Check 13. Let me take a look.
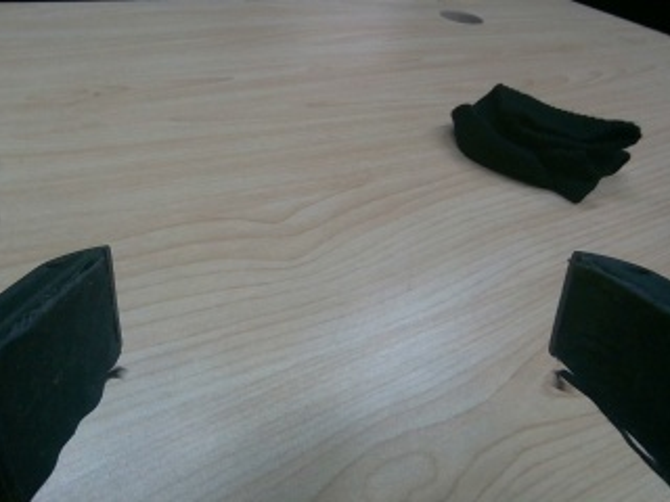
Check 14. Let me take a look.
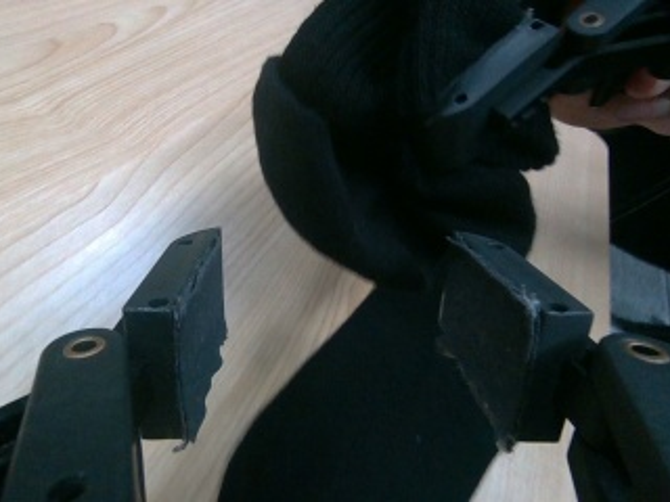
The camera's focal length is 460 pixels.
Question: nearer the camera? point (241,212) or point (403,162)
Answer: Point (403,162).

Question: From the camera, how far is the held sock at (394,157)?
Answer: 4.5 inches.

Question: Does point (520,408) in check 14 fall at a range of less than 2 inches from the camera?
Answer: No.

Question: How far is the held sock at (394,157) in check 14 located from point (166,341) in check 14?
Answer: 2.8 inches.

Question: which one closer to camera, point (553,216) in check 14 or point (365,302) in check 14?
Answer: Point (365,302) in check 14.

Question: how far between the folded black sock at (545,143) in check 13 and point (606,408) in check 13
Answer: 8.3 inches.

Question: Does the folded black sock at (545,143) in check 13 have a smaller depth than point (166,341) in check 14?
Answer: No.

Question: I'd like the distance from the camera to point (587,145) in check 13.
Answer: 10.4 inches.

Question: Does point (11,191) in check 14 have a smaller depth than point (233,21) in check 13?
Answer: Yes.

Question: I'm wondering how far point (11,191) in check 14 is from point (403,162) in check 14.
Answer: 6.3 inches.

